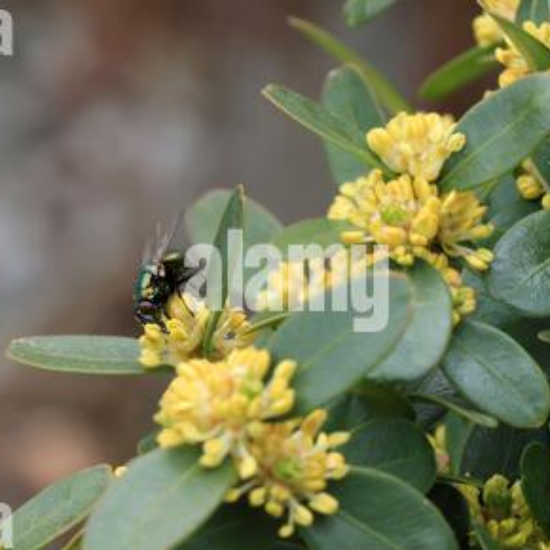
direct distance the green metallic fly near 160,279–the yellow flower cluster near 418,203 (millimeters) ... 31
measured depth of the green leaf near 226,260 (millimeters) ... 158
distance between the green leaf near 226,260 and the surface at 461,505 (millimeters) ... 27
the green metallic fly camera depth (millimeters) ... 179
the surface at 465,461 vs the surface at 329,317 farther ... surface at 465,461
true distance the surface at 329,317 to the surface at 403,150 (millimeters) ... 20
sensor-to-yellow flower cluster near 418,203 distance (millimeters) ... 158
